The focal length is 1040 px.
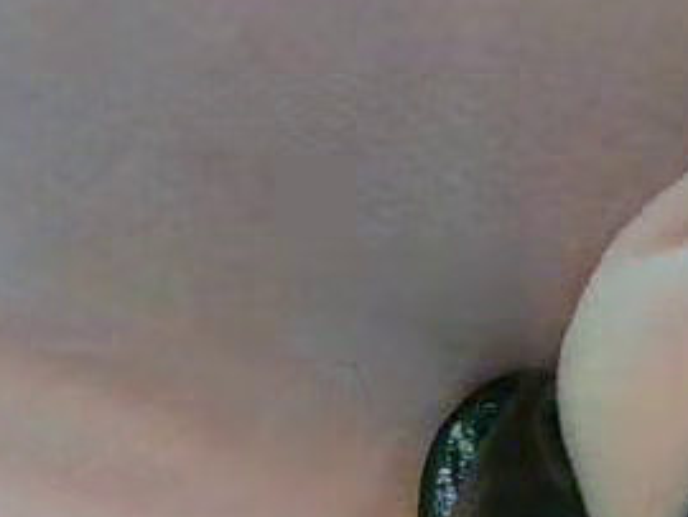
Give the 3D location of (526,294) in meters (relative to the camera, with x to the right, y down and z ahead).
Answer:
(0.016, 0.003, 0.091)

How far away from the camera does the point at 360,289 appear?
0.099 meters

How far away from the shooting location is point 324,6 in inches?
3.61

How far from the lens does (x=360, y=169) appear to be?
0.310 ft

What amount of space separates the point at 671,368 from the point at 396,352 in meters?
0.035

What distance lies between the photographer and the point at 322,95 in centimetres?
9.4

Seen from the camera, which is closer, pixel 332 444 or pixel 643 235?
pixel 643 235

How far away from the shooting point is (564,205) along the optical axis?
8.7 centimetres

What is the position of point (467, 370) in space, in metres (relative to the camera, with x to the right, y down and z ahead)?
(0.012, 0.011, 0.098)

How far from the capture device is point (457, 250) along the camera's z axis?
93mm

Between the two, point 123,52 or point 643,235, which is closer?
point 643,235

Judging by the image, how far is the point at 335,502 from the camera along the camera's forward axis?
103 mm

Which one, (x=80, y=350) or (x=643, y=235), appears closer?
(x=643, y=235)

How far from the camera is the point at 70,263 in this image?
0.110 meters

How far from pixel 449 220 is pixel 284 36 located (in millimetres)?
21

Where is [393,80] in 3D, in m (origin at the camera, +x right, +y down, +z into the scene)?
(0.004, -0.015, 0.091)

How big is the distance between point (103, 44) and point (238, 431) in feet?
0.129

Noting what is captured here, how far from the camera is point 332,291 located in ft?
0.329

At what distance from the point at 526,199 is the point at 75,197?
46 mm

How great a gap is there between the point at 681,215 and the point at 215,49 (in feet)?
0.145

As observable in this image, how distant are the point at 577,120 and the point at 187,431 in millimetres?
52
